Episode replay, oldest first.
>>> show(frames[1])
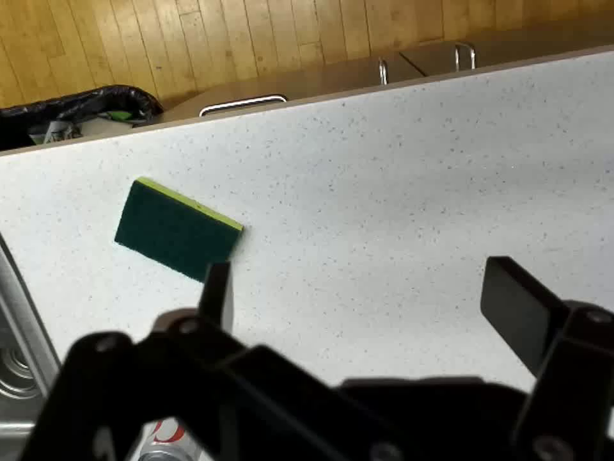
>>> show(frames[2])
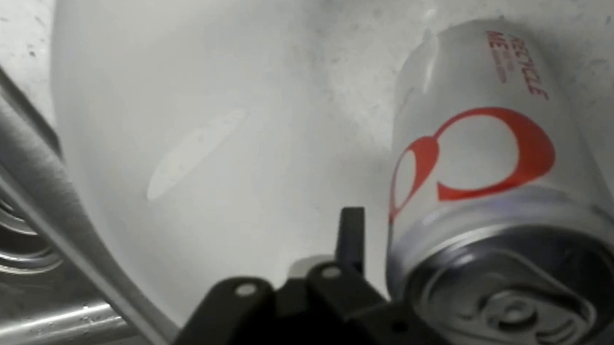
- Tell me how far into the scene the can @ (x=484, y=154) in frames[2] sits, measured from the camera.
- It's about 126mm away.
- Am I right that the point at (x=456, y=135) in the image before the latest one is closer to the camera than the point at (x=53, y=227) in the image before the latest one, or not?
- yes
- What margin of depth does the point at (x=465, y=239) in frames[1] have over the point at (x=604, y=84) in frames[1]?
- Roughly 63mm farther from the camera.
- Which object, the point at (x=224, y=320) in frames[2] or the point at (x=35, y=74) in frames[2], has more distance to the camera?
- The point at (x=35, y=74) in frames[2] is the more distant one.
